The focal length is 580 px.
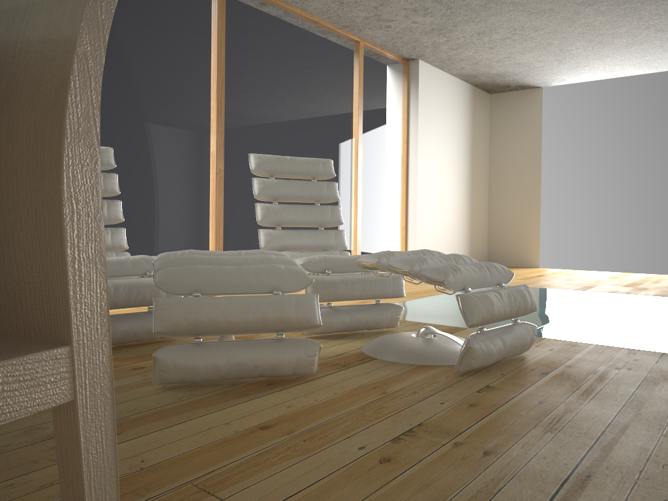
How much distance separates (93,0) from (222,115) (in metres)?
3.99

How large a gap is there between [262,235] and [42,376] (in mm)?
2804

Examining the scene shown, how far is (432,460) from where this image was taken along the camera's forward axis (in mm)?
1346

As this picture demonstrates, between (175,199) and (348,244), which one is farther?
(348,244)

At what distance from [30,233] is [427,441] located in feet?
3.95

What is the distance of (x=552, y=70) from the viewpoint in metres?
6.99

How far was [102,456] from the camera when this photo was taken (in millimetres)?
539

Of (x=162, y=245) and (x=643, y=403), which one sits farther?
(x=162, y=245)

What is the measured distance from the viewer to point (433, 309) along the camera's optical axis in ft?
12.5

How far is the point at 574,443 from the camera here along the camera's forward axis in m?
1.47

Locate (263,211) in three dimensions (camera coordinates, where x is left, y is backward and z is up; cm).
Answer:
(41, -331, 13)

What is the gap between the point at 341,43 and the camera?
18.5 ft

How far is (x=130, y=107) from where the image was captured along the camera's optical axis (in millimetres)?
3792

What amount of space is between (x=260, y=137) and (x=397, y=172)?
7.26 ft

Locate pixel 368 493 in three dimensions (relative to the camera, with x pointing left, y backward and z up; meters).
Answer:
(-0.07, -1.18, -0.53)

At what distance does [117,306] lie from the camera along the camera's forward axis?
245cm

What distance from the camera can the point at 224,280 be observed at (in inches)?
80.0

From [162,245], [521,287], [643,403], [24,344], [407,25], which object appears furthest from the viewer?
[407,25]

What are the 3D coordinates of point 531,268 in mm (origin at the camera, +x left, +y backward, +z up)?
(-2663, -7777, -475)

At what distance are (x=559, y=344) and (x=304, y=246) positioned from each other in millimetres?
1465

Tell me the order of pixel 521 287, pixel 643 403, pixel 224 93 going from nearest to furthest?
pixel 643 403 → pixel 521 287 → pixel 224 93

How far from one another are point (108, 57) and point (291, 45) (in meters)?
1.83

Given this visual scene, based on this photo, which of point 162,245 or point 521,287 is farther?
point 162,245
